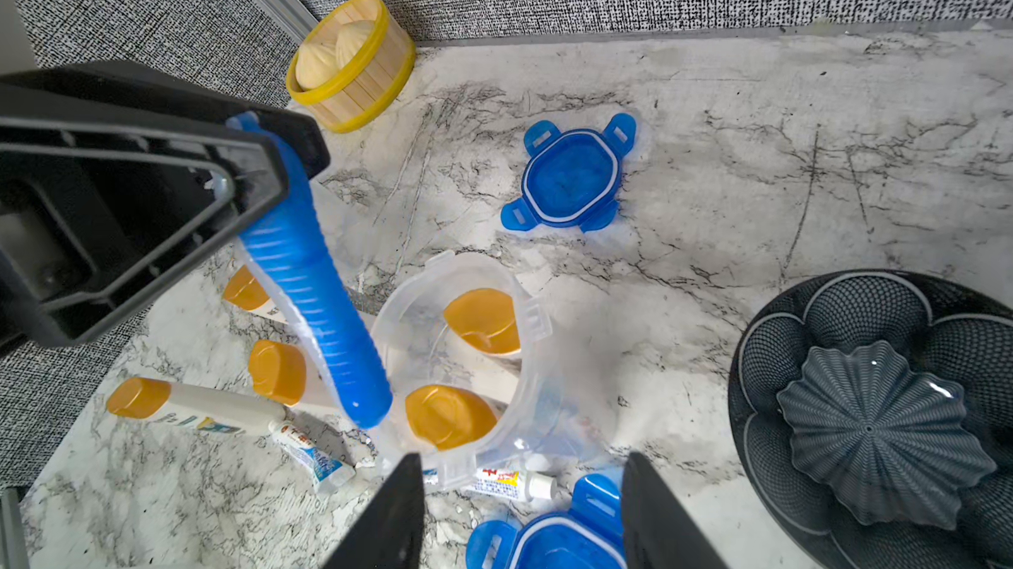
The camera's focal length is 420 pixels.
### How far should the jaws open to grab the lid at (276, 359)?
Just about 3.4 centimetres.

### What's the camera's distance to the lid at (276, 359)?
Approximately 24.4 centimetres.

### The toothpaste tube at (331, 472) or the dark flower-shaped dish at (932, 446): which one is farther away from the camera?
I think the toothpaste tube.

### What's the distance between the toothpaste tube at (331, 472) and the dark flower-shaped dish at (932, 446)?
About 36.3 centimetres.

